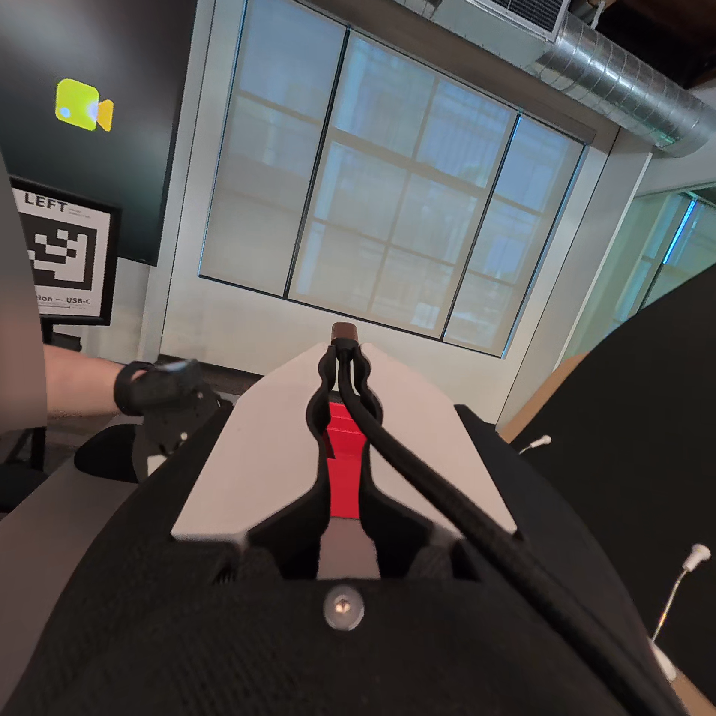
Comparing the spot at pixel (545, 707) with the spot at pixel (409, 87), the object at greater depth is the spot at pixel (409, 87).
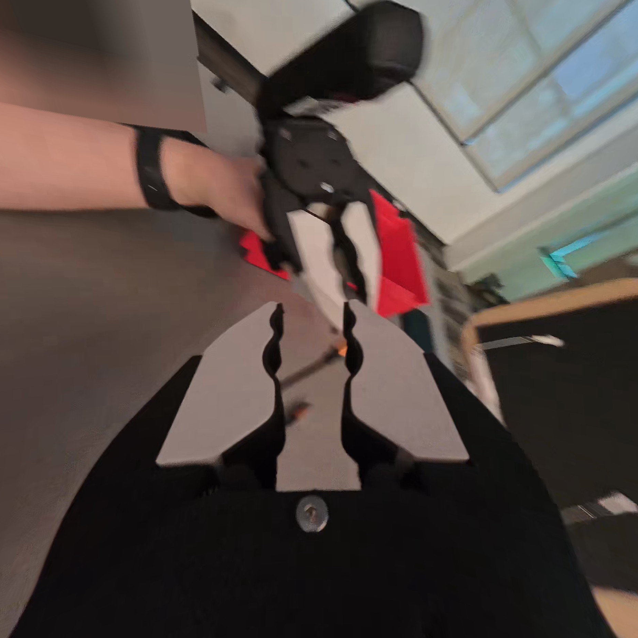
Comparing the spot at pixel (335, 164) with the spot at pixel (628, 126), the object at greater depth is the spot at pixel (628, 126).
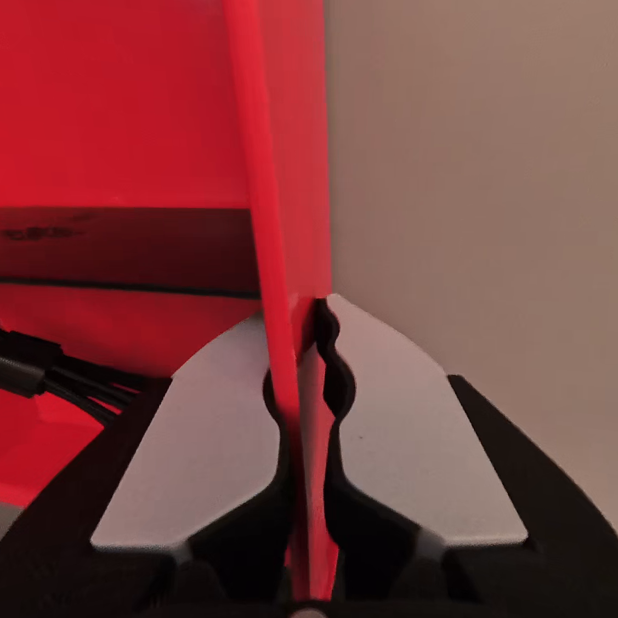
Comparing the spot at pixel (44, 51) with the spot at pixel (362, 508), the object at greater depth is the spot at pixel (44, 51).
